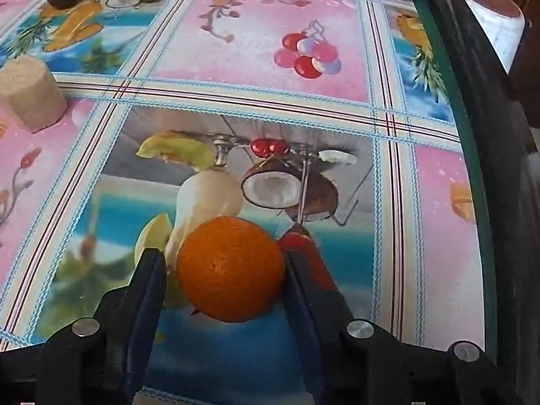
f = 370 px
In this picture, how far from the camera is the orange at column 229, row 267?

10.3cm

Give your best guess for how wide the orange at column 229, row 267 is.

3.3cm

